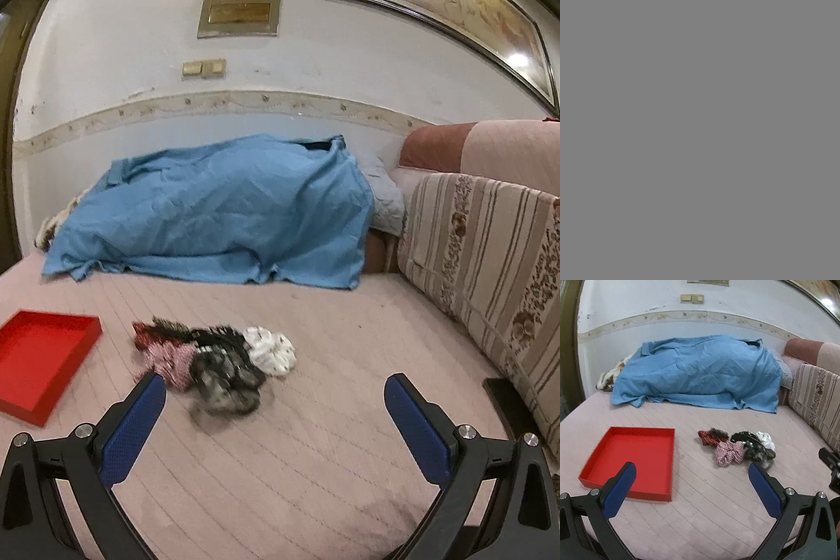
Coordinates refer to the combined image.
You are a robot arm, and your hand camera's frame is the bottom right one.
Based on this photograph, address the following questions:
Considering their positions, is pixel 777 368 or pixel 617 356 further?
pixel 617 356

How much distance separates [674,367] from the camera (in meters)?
0.667

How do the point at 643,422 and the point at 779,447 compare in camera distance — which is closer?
the point at 779,447

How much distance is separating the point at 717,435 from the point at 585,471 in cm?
39.6

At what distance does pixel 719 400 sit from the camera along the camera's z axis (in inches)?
26.85

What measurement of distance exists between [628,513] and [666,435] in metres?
0.273

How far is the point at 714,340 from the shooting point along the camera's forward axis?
75.0 cm

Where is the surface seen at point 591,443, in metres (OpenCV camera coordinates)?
(-0.379, 0.079, 0.341)

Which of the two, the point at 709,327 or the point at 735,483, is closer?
the point at 735,483

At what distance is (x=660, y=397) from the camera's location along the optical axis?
67.9cm

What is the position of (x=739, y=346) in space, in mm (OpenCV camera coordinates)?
(245, -452, 702)

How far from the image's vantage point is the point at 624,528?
0.522 feet

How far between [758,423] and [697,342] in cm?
65.9

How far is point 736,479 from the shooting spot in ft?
0.989

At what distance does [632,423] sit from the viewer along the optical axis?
478mm

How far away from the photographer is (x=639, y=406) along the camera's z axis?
60.0 centimetres

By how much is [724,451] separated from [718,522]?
19.0 cm
